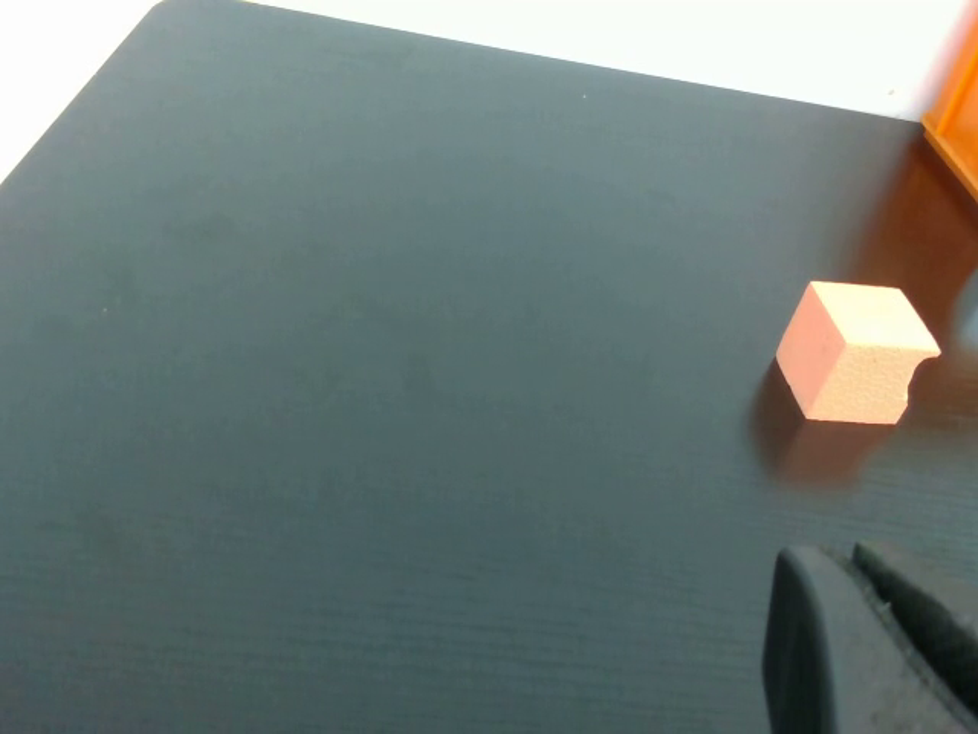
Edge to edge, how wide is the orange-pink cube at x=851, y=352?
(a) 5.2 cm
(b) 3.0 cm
a
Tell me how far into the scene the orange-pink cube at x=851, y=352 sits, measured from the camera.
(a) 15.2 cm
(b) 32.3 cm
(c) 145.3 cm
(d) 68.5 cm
b
